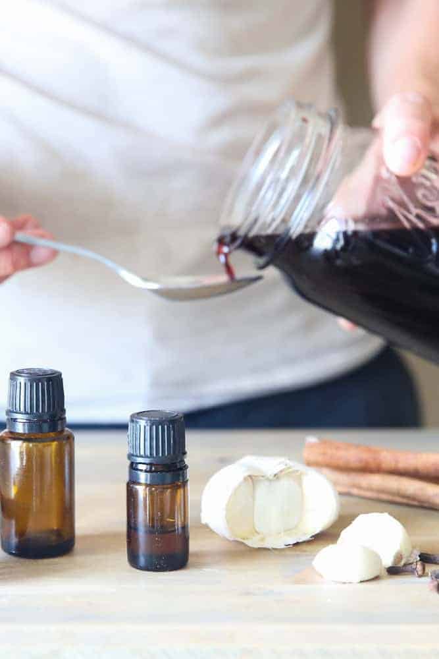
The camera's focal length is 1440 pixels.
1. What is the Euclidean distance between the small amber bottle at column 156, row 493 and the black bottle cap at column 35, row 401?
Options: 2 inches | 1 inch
2 inches
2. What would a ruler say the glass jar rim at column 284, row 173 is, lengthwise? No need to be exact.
3 inches
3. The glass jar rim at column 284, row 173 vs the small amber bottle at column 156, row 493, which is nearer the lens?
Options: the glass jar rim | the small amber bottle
the small amber bottle
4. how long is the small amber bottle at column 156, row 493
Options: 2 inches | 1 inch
2 inches
